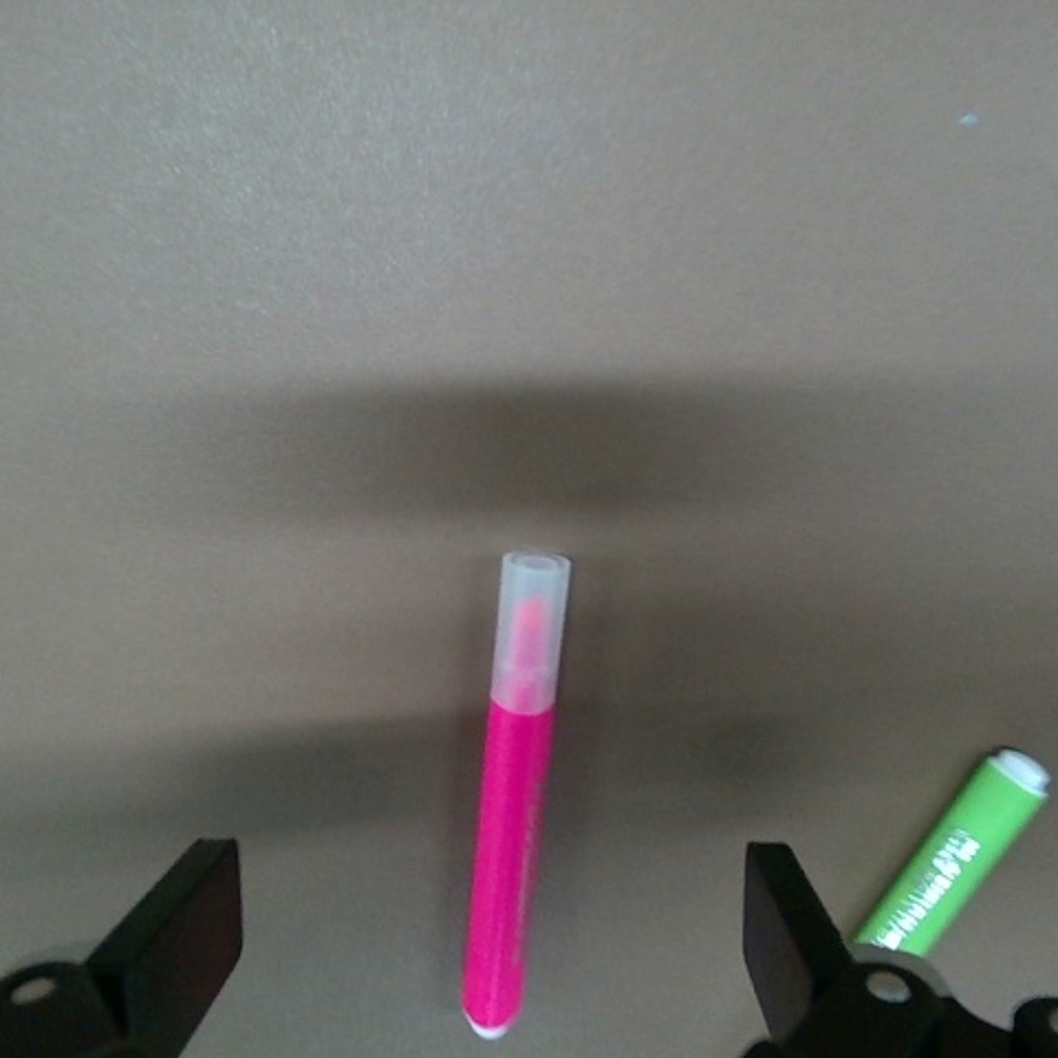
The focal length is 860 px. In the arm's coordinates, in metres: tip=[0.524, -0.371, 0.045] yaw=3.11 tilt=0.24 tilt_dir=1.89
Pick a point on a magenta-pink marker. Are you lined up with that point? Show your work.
Magenta-pink marker: pixel (514, 818)
Where the gripper would land: (490, 743)
Offset right in the picture ~ 0.005 m
Offset up in the picture ~ -0.020 m
Picture right, in the arm's axes = (cos(yaw), sin(yaw)) = (cos(3.11), sin(3.11)) = (-1.000, 0.032)
Picture up, in the arm's axes = (-sin(yaw), cos(yaw)) = (-0.032, -1.000)
Move = offset right * picture right + offset up * picture up = 0.005 * (-1.000, 0.032) + (-0.020) * (-0.032, -1.000) = (-0.004, 0.020) m
New position = tip + move = (0.524, -0.371) + (-0.004, 0.020) = (0.520, -0.351) m
Length of the move = sqrt((-0.004)**2 + 0.020**2) = 0.02040 m
Lined up (within 0.02 m)? 0.02040 >= 0.02, so no
